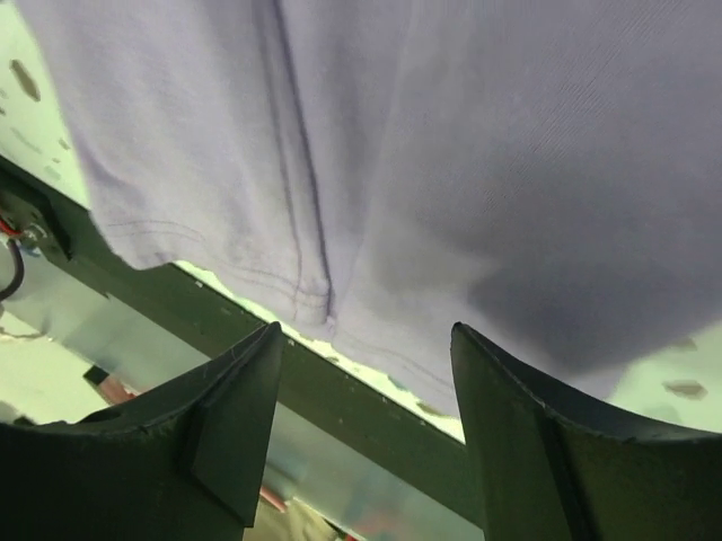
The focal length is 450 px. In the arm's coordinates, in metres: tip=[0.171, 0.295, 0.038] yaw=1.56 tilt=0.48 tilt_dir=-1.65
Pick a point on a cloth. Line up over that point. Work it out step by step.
Cloth: at (392, 171)
Going straight down, the gripper lands at: (404, 270)
Offset right in the picture ≈ -0.006 m
Offset up in the picture ≈ 0.042 m
Picture right, in the arm's axes = (cos(yaw), sin(yaw)) = (cos(1.56), sin(1.56)) = (0.011, 1.000)
Picture up, in the arm's axes = (-sin(yaw), cos(yaw)) = (-1.000, 0.011)
Move = offset right * picture right + offset up * picture up = -0.006 * (0.011, 1.000) + 0.042 * (-1.000, 0.011) = (-0.042, -0.006) m
Target = tip + move = (0.171, 0.295) + (-0.042, -0.006) = (0.129, 0.289) m
Distance to move = sqrt((-0.042)^2 + (-0.006)^2) = 0.042 m
Lined up already (within 0.02 m)? 0.042 >= 0.02, so no
